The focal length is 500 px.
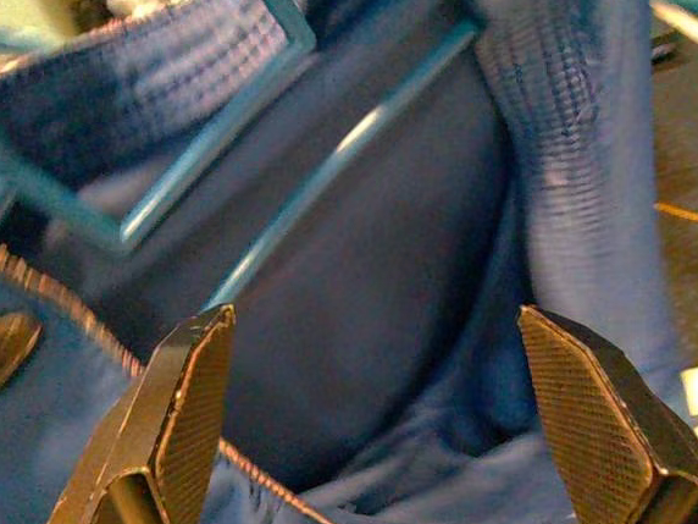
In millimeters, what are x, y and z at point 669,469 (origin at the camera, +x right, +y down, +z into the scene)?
(45, 29, 69)

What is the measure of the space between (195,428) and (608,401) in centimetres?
6.8

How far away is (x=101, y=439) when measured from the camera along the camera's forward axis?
7.3 cm

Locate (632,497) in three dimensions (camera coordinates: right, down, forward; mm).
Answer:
(42, 35, 74)

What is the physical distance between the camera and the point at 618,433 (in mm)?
78

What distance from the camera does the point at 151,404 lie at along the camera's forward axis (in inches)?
3.01

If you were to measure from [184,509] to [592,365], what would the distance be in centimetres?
7.3

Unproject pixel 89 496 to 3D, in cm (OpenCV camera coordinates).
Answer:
(-3.5, 3.2, 6.5)

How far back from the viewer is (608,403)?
8.1 centimetres

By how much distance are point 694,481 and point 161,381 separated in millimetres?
80

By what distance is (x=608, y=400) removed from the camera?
8.2cm

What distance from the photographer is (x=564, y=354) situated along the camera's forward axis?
9.5 centimetres

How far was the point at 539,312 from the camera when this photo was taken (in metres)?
0.111

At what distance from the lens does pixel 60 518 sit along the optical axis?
0.064 meters

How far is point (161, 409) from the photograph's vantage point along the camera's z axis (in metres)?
0.075

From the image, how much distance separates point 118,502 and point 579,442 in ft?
0.249

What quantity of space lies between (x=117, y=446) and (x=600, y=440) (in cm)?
7.7
